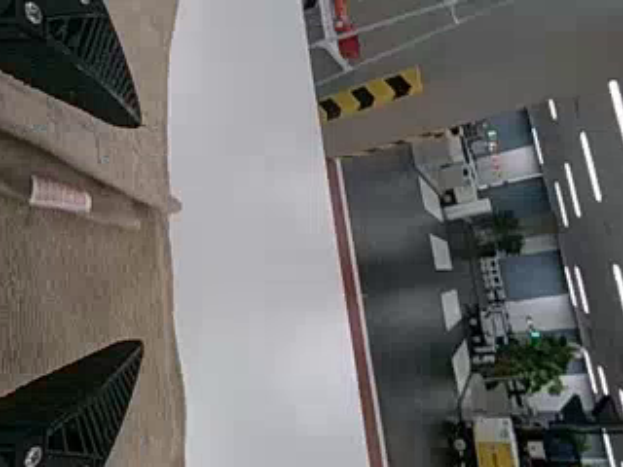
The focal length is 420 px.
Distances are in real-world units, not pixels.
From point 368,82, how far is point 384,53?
0.560 feet

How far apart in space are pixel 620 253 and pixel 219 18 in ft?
27.225

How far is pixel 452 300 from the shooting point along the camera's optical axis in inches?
289.55

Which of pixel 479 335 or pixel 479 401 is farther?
pixel 479 335

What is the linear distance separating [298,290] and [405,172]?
18.688 ft

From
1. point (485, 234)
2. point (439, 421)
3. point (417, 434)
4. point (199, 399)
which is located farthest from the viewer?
point (485, 234)

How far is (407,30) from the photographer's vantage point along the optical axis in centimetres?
210.0

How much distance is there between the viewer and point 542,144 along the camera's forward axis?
10.554 meters

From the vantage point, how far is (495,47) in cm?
192.0

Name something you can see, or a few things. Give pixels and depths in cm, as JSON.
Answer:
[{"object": "small pale label", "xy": [61, 195], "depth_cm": 22.2}]

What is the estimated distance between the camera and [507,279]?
12941mm

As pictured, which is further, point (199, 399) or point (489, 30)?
point (489, 30)

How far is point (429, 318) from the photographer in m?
5.442

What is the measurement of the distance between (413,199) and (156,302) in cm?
596.0

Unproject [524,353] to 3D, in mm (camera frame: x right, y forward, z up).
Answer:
(4113, 8140, -2313)

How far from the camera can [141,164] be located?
0.923 ft

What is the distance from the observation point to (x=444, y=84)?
2112 mm

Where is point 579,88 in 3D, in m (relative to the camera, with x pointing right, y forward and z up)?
(1.521, 2.384, 0.825)
